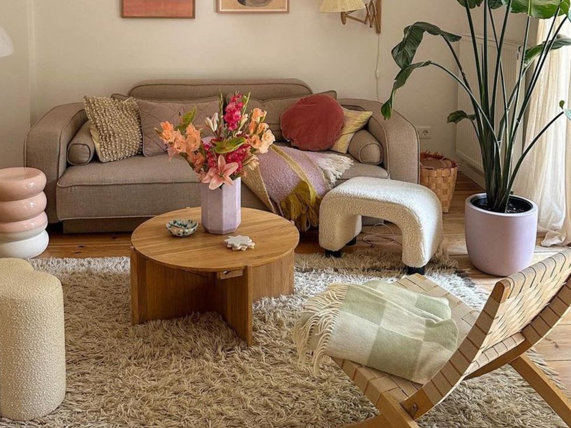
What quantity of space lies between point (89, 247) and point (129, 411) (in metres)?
1.75

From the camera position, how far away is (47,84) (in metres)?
5.48

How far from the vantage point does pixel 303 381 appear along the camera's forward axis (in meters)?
3.06

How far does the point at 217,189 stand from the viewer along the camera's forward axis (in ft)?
11.4

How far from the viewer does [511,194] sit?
4480 millimetres

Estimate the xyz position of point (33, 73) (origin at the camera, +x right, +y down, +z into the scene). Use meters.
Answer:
(-1.61, -0.90, 5.37)

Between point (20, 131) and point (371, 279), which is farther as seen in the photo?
point (20, 131)

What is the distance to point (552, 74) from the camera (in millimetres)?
4390

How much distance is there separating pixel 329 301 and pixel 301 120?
7.59 feet

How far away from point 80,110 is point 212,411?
106 inches

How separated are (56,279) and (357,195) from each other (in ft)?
5.73

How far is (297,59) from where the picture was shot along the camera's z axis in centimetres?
565

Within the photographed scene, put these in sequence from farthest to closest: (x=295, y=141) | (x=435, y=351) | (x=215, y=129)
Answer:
(x=295, y=141) → (x=215, y=129) → (x=435, y=351)

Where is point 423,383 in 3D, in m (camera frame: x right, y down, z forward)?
(0.40, 0.50, 2.51)

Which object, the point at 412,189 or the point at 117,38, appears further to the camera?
the point at 117,38

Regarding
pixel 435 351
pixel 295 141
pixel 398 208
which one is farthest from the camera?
pixel 295 141

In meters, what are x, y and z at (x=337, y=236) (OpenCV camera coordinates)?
(0.26, 0.11, 4.24)

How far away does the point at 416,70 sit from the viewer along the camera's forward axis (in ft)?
18.9

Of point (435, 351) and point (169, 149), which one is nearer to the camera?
point (435, 351)

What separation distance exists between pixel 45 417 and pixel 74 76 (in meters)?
3.16

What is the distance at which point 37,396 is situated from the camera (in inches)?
109

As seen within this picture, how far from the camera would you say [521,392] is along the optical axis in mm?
3013

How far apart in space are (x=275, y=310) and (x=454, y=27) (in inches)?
117
